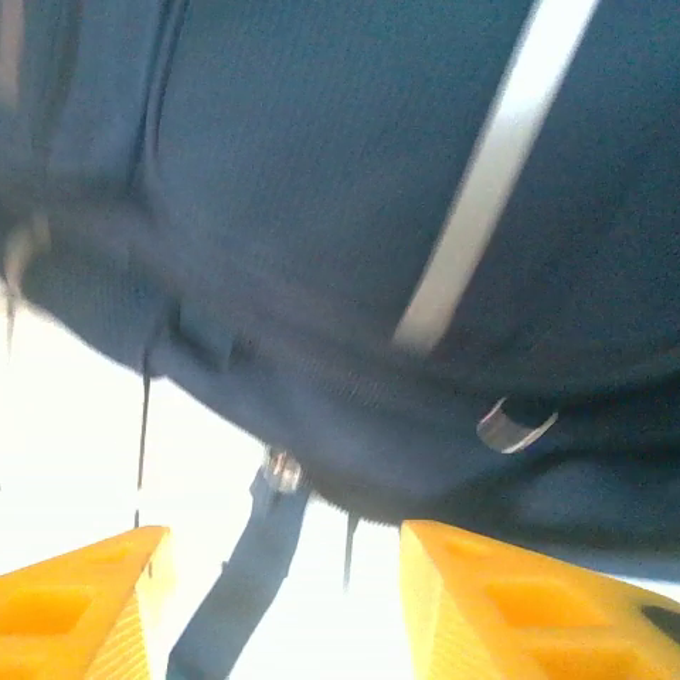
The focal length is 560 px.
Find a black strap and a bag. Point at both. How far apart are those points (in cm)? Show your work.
Black strap: at (238, 601), depth ≈ 21.5 cm
Bag: at (414, 234), depth ≈ 12.8 cm
Difference across the image ≈ 13.2 cm
Depth difference = 21.5 - 12.8 = 8.7 cm
Total distance = √(difference across the image² + depth difference²) = √(13.2² + 8.7²) = 15.8 cm
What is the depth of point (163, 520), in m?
0.238
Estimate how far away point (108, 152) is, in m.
0.179
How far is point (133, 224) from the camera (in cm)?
17.9
